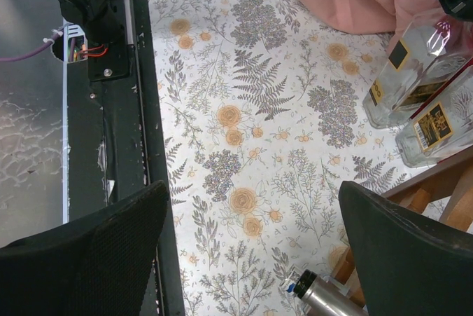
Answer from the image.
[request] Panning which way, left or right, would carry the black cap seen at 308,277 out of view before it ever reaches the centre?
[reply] left
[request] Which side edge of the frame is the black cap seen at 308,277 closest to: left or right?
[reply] right
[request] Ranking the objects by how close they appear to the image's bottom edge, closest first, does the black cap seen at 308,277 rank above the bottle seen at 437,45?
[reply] yes
